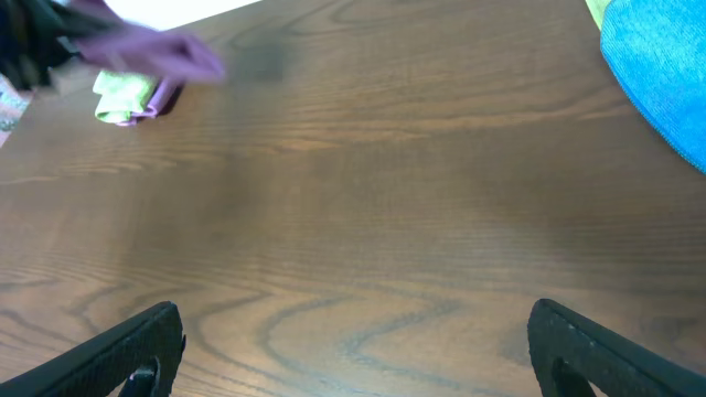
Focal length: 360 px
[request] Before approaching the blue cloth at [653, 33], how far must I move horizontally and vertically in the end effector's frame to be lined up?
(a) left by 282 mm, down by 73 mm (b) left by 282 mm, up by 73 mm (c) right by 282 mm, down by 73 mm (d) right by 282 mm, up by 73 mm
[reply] d
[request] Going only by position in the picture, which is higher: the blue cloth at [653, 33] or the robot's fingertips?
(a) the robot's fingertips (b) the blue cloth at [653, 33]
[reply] b
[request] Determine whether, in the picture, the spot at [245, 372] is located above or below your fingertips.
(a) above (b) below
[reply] b
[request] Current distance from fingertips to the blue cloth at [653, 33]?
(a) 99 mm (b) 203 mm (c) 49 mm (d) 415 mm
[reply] d
